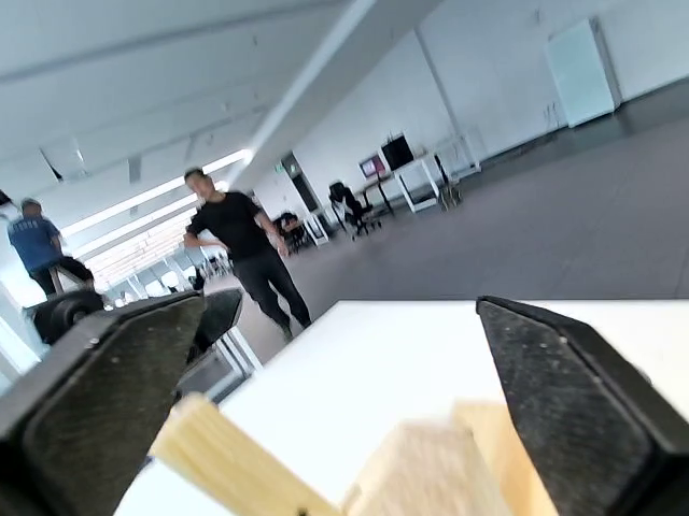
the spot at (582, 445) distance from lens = 6 cm.
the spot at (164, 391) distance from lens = 8 cm.
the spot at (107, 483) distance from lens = 6 cm.
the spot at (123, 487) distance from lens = 7 cm.
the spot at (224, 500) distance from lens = 18 cm.
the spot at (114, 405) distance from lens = 6 cm.
